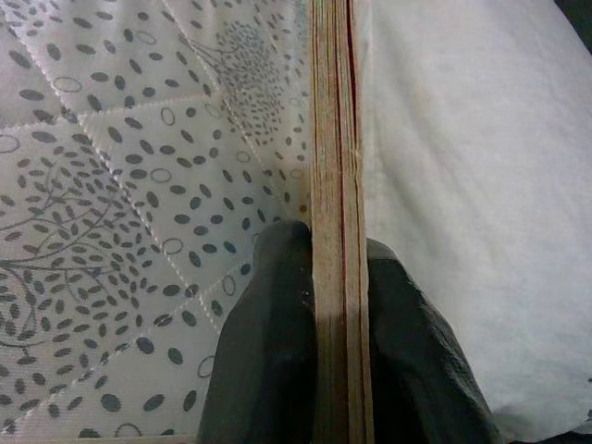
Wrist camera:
Q1. In three-dimensional space, how far apart are pixel 361,300 and pixel 350,421? (Unit: cm)
A1. Around 1.9 cm.

Q2. Check whether the distance from the camera to pixel 361,300 is below 9.7 cm.
A2. Yes.

Q3. What's the range from the camera to pixel 90,87? (Unit: cm)
A3. Around 16.6 cm.

Q4. Which one is more in the foreground, pixel 174,134 or pixel 350,421?
A4. Pixel 350,421.

Q5. In terms of distance from the camera, does pixel 137,405 exceed pixel 363,249?
A5. Yes.

Q6. For the log: distance between pixel 363,249 and pixel 208,326? (Unit: cm)
A6. Around 12.0 cm.

Q7. Give the 3D distance separating pixel 174,134 and pixel 90,87. (Unit: cm)
A7. Around 4.1 cm.

